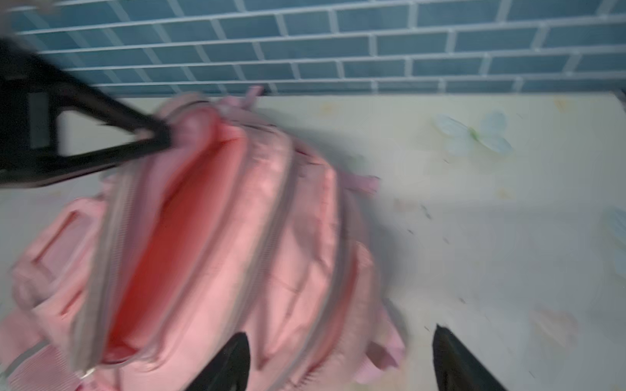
<question>At what distance from the camera does pixel 387,64 appear? [centimetres] Number only.</question>
<answer>45.8</answer>
<question>Tell me the distance between pixel 611,20 and pixel 30,280. [centimetres] Number only.</question>
<answer>78.8</answer>
<question>Distance of pixel 611,20 from the lens? [centimetres] Number only.</question>
<answer>32.0</answer>
